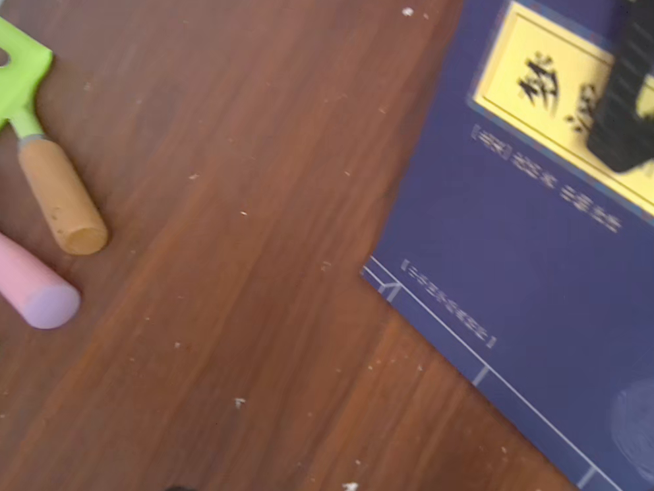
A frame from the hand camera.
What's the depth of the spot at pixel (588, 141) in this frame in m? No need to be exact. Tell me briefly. Looks like 0.11 m.
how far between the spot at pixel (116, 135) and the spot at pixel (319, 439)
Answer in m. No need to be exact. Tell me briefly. Roughly 0.22 m in a straight line.
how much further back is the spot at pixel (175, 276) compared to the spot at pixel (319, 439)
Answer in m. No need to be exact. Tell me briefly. About 0.06 m.
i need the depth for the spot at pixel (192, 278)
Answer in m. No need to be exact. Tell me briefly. 0.26 m or so.
